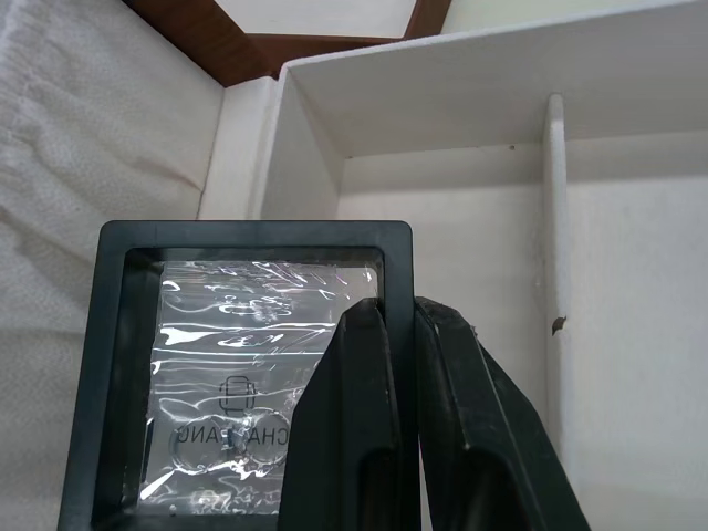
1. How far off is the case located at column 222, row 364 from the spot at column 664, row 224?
Around 13.5 cm.
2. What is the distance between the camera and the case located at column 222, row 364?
Around 9.7 cm.
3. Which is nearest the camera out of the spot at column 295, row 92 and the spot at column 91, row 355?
The spot at column 91, row 355.
